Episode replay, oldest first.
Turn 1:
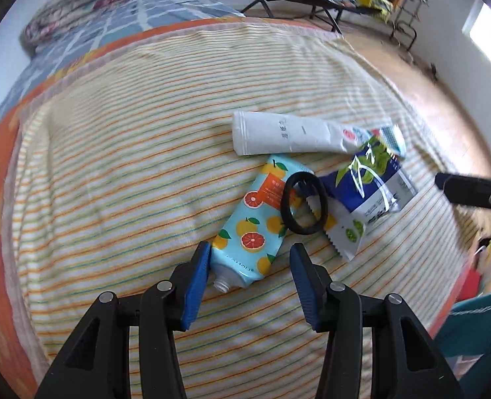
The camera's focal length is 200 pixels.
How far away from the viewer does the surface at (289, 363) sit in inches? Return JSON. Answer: {"answer_in": 4}
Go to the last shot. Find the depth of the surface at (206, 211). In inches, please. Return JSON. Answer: {"answer_in": 5}
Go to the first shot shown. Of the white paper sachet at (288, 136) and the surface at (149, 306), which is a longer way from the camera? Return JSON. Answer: {"answer": "white paper sachet at (288, 136)"}
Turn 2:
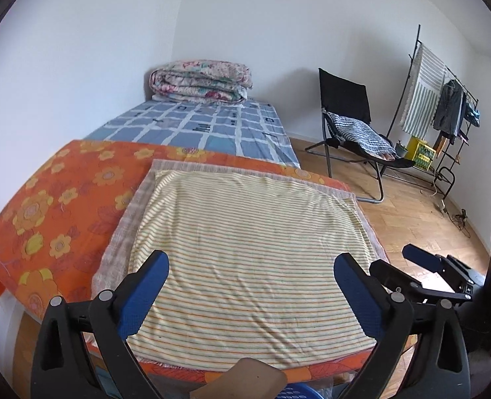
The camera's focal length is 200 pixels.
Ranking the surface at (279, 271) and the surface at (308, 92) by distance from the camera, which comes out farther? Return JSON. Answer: {"answer": "surface at (308, 92)"}
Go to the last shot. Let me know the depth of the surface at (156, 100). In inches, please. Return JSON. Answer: {"answer_in": 49}
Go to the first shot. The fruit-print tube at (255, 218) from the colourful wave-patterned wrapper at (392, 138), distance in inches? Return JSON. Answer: {"answer_in": 7}
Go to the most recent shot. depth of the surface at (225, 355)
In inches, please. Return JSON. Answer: {"answer_in": 9}
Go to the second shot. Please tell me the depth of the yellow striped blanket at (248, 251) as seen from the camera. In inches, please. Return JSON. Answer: {"answer_in": 15}
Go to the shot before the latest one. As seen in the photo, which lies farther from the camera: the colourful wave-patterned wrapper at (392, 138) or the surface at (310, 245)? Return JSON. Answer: {"answer": "colourful wave-patterned wrapper at (392, 138)"}
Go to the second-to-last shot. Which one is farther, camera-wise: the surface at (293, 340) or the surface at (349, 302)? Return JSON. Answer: {"answer": "surface at (293, 340)"}
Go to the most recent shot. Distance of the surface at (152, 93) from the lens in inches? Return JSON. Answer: {"answer_in": 50}
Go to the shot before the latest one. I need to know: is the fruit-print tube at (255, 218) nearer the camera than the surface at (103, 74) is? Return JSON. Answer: {"answer": true}
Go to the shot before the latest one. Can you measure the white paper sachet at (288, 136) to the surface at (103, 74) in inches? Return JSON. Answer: {"answer_in": 10}
